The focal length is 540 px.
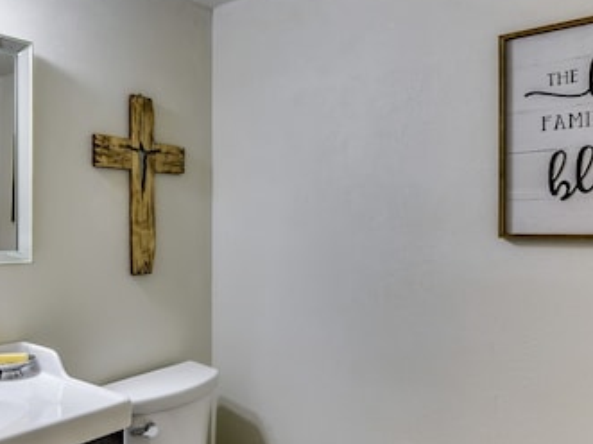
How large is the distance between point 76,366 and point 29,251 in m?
0.40

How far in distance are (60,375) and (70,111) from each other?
78 centimetres

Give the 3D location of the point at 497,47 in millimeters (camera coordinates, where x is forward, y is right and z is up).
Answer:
(1615, 522, 469)

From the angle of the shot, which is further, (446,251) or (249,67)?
(249,67)

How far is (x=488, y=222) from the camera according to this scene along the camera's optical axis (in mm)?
1619

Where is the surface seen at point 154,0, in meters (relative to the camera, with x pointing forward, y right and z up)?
(1.87, -0.50, 0.78)

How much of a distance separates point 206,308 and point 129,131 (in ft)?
2.48

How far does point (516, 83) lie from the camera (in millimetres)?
1582

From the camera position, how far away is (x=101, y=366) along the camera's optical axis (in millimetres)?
1637

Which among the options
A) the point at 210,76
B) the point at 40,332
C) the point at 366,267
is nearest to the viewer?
the point at 40,332

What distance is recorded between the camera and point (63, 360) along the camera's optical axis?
5.02 ft

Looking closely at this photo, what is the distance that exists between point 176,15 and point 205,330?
1.19 m

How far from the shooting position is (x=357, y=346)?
1798 millimetres

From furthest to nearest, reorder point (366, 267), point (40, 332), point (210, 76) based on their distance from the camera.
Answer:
point (210, 76) > point (366, 267) > point (40, 332)

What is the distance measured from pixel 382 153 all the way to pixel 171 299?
2.89ft

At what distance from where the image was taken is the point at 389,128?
1.76 metres

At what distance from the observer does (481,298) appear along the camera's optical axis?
5.32 ft

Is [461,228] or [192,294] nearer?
[461,228]

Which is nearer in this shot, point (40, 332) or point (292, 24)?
point (40, 332)

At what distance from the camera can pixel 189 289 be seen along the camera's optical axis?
6.58 ft

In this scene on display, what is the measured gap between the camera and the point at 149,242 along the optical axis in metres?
1.81

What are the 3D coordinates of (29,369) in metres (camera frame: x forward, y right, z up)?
(1.29, -0.69, -0.38)

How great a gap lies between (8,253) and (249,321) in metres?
0.94
